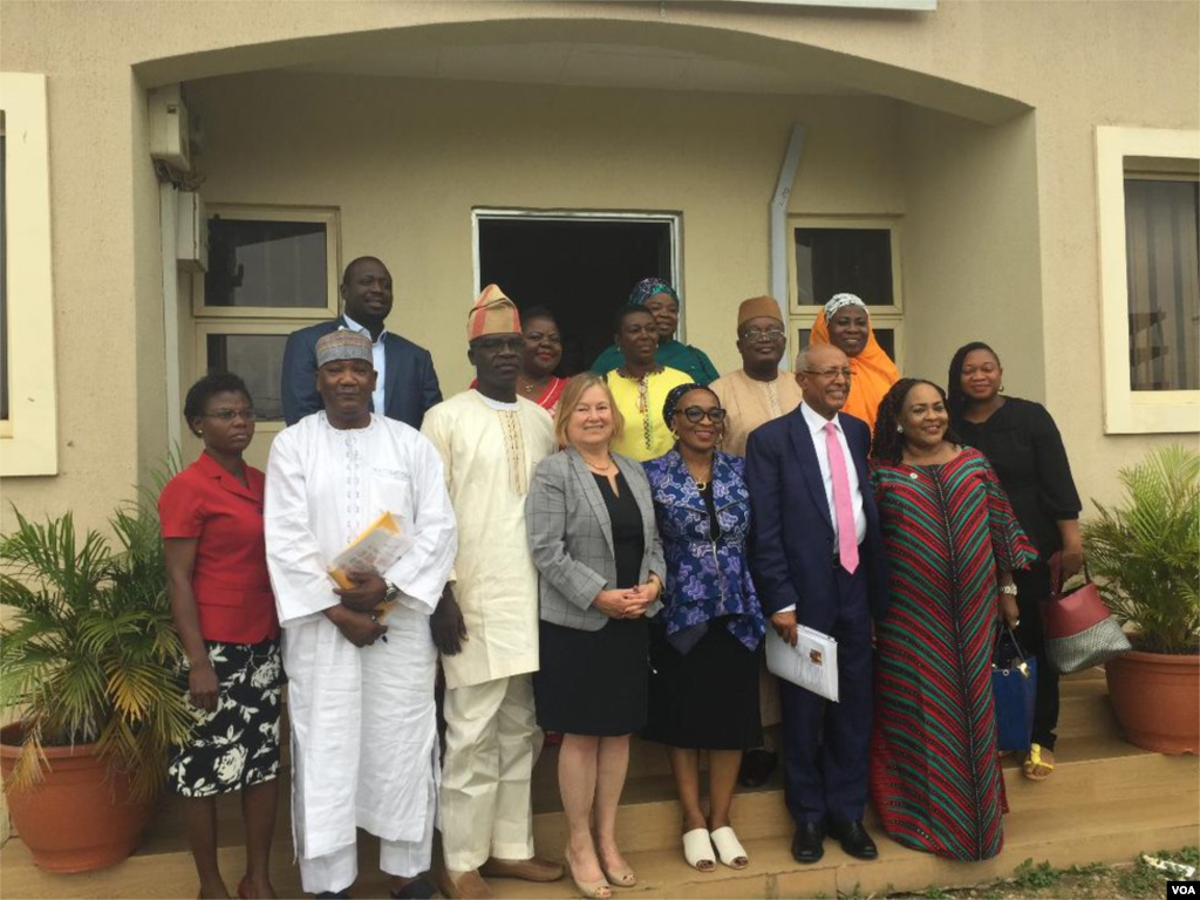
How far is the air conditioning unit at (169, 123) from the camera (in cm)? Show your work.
Opposite edges: (175, 84), (179, 171)
Physical size ≈ 38.2 cm
Apparent size = √((179 - 175)² + (171 - 84)²) = 87 px
Focal length ≈ 980 px
Depth = focal length × physical size / apparent size = 980 × 38.2 / 87 = 430.3 cm
